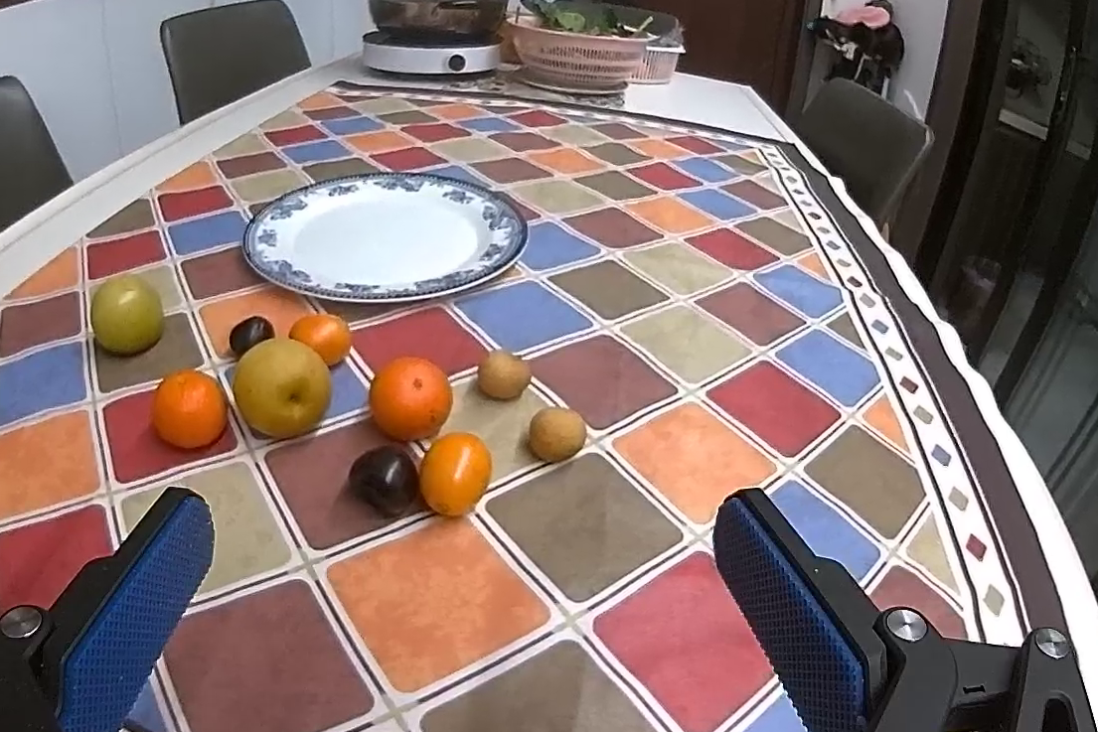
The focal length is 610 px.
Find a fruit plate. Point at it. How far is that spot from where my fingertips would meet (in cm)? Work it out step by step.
Where the fingertips would meet: at (468, 479), depth ≈ 12.9 cm
Fruit plate: at (374, 238), depth ≈ 47.3 cm
Ahead = object depth − fingertip depth = 47.3 − 12.9 = 34.4 cm
Right of the fingertips ≈ -7.1 cm
Down from the fingertips ≈ -9.3 cm
Straight-line distance = √(ahead² + right² + down²) = √(34.4² + (-7.1)² + (-9.3)²) = 36.3 cm
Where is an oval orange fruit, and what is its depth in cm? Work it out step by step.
Pixel: (456, 467)
Edges: (456, 433), (456, 515)
Span in the image = 515 − 433 = 82 px
True span ≈ 3.6 cm
Distance from the camera = focal length × true span / span in the image = 610 × 3.6 / 82 = 26.8 cm
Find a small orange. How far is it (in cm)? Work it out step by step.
Pixel: (412, 399)
Edges: (369, 398), (452, 398)
Span in the image = 452 − 369 = 83 px
True span ≈ 4.0 cm
Distance from the camera = focal length × true span / span in the image = 610 × 4.0 / 83 = 29.4 cm
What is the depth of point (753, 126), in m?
0.89
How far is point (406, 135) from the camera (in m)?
0.71
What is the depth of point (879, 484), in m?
0.27
